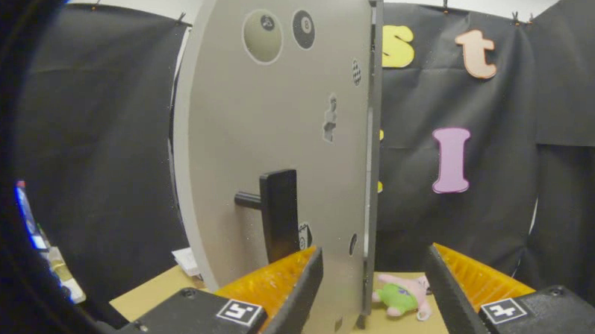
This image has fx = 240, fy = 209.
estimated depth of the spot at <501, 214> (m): 0.719
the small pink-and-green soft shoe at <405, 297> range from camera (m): 0.526
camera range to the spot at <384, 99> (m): 0.874
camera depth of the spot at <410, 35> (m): 0.776
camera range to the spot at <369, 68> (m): 0.367
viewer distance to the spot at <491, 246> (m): 0.753
